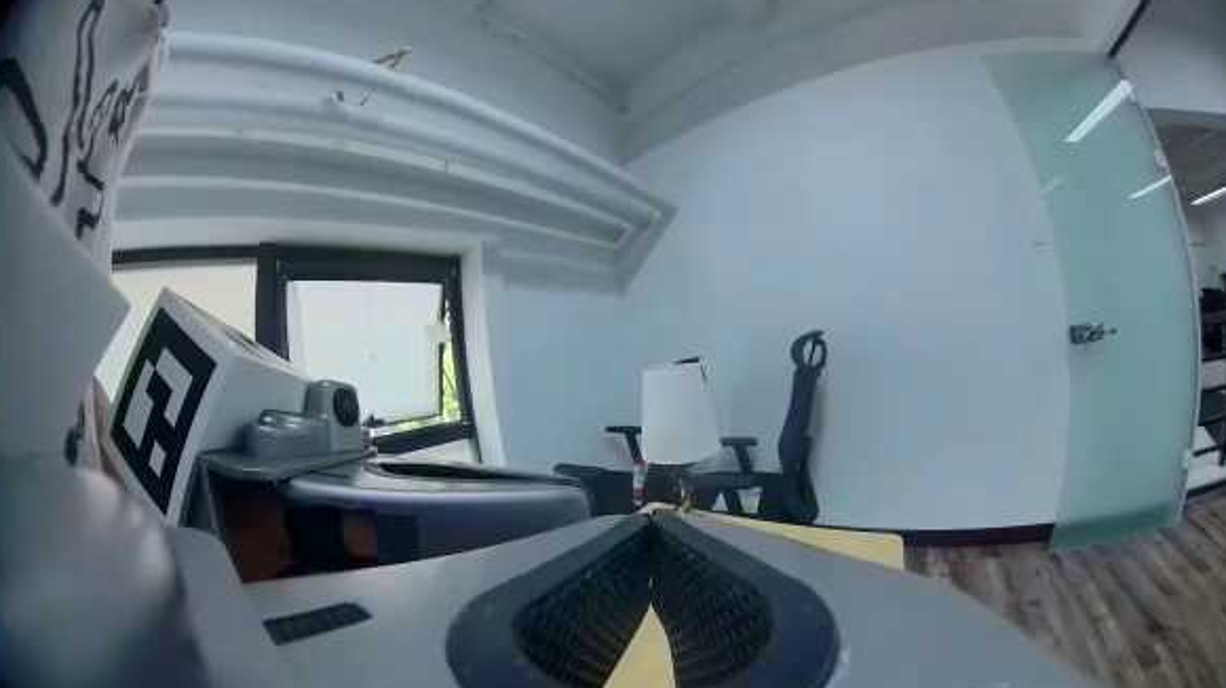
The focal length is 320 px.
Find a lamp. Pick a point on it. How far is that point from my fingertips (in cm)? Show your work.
Where the fingertips would meet: at (629, 508), depth ≈ 10.7 cm
Lamp: at (678, 412), depth ≈ 56.4 cm
Ahead = object depth − fingertip depth = 56.4 − 10.7 = 45.7 cm
Right of the fingertips ≈ 5.9 cm
Down from the fingertips ≈ 4.5 cm
Distance = √(ahead² + right² + down²) = √(45.7² + 5.9² + 4.5²) = 46.3 cm
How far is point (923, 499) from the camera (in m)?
1.148
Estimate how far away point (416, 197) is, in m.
1.145
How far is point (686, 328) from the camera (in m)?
1.838
